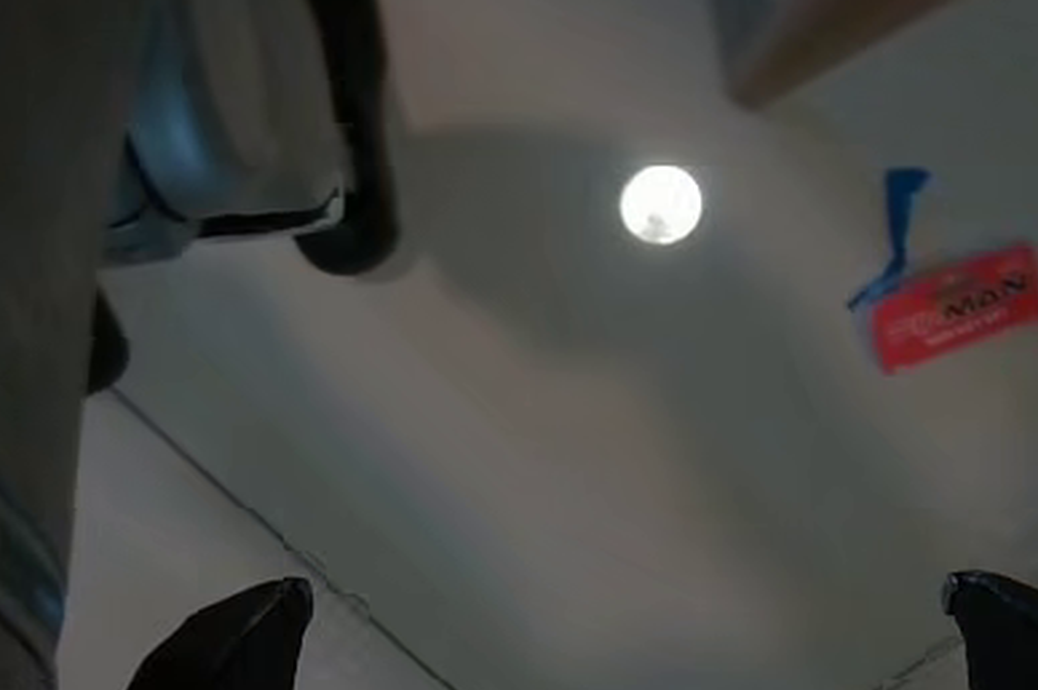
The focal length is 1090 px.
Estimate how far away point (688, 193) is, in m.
0.574
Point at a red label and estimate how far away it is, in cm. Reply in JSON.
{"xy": [977, 298], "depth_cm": 59.5}
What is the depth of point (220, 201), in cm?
26.4
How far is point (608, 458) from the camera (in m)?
0.626
